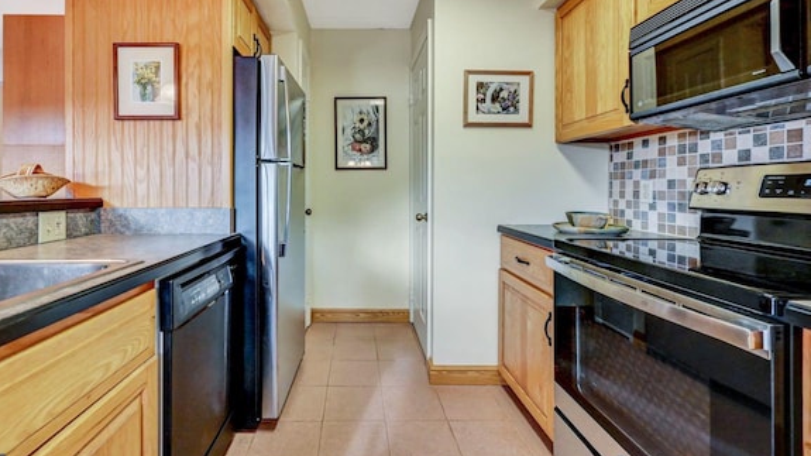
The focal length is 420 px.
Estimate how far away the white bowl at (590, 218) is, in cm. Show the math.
Opposite edges: (566, 216), (610, 219)
Real size ≈ 20.1 cm
Size in the image = √((610 − 566)² + (219 − 216)²) = 44 px
Depth = focal length × real size ÷ size in the image = 420 × 20.1 ÷ 44 = 191.9 cm
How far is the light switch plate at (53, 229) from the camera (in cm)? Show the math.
Opposite edges: (51, 211), (51, 242)
Real size ≈ 11.9 cm
Size in the image = 242 − 211 = 31 px
Depth = focal length × real size ÷ size in the image = 420 × 11.9 ÷ 31 = 161.2 cm
